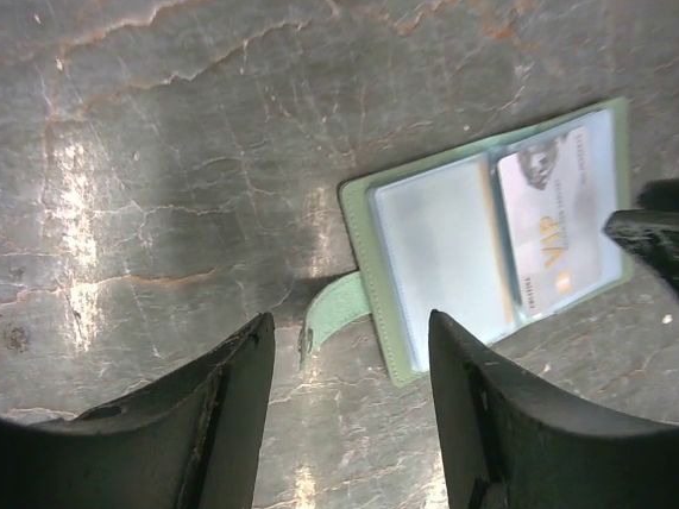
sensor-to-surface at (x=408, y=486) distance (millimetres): 252
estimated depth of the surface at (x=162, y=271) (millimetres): 187
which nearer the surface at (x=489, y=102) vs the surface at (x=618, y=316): surface at (x=489, y=102)
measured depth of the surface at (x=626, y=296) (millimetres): 274
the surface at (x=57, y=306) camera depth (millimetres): 178
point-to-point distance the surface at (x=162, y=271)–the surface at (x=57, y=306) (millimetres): 39
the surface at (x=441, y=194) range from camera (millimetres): 211
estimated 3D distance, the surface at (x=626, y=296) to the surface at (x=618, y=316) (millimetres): 13
